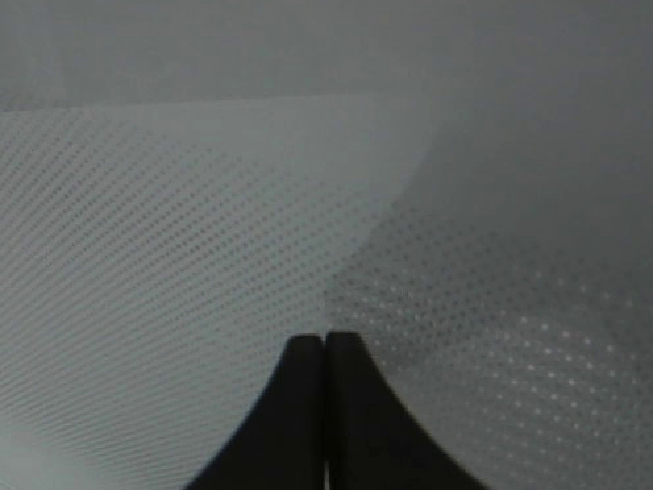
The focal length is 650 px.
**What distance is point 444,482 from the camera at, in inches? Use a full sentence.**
From the lens, point 444,482 is about 2.9 in away.

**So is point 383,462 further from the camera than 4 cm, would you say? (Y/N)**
Y

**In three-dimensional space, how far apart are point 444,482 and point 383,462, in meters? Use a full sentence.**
The direct distance between point 444,482 and point 383,462 works out to 0.008 m.

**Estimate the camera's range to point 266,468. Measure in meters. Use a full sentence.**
From the lens, point 266,468 is about 0.077 m away.

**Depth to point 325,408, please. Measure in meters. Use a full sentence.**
Along the camera's viewing axis, point 325,408 is 0.099 m out.

